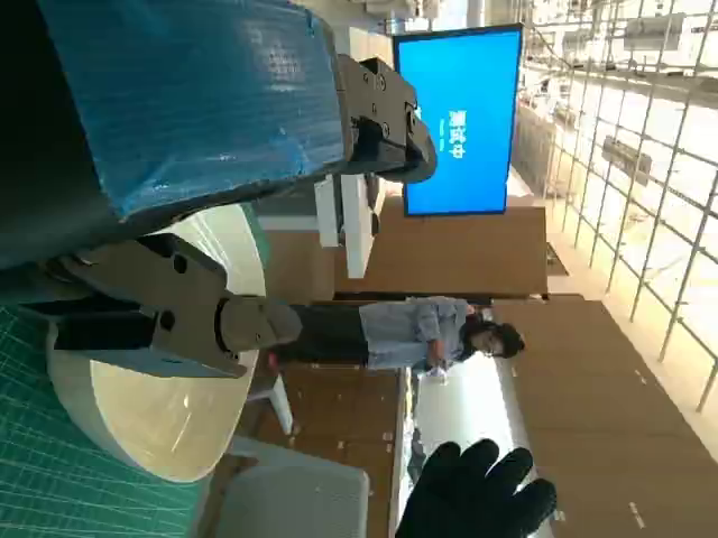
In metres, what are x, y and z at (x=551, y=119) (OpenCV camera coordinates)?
(2.152, -1.694, 4.851)

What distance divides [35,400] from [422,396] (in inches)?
101.66

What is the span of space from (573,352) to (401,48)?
7.540 feet

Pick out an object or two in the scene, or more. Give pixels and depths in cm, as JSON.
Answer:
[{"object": "plate", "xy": [147, 416], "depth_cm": 35.9}]

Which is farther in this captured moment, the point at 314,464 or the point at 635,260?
the point at 635,260

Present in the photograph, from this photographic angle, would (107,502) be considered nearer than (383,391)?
Yes

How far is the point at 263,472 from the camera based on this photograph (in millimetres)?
1126

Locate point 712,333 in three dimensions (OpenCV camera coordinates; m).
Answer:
(2.333, 0.405, 2.858)

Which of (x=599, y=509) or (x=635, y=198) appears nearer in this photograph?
(x=599, y=509)

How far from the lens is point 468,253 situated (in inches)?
153.67

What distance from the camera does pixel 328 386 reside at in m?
2.720

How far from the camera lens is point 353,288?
13.296 ft

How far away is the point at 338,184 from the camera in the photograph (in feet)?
4.477

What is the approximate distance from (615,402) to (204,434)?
2.593 meters

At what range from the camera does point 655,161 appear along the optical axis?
3525 millimetres

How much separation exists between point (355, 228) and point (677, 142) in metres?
3.141

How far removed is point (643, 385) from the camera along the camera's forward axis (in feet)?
8.162

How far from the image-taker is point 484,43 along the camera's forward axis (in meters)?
1.235
